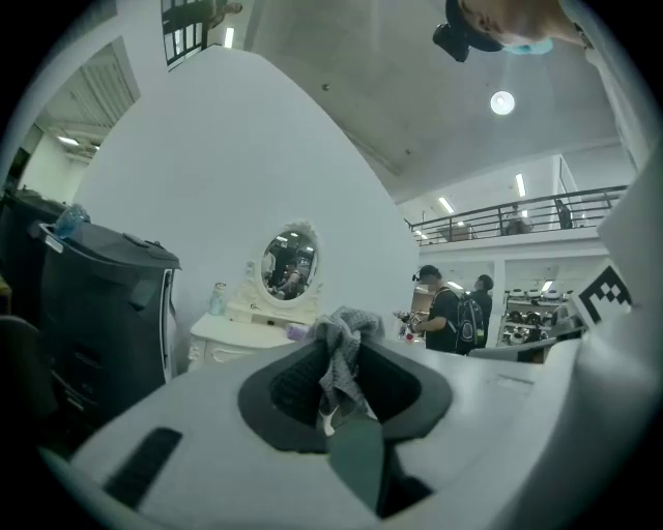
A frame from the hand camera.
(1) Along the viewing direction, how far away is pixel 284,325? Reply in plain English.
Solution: The image puts pixel 284,325 at a depth of 1.100 meters.
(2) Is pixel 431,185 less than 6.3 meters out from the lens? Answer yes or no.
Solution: yes
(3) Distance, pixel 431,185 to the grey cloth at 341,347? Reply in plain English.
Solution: The distance separating pixel 431,185 and the grey cloth at 341,347 is roughly 5.278 meters.
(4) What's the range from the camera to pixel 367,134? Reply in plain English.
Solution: The camera depth at pixel 367,134 is 3.770 meters.
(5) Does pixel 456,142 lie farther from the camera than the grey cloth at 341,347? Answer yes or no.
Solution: yes
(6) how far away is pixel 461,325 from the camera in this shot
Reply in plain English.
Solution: The camera depth at pixel 461,325 is 1.092 meters.
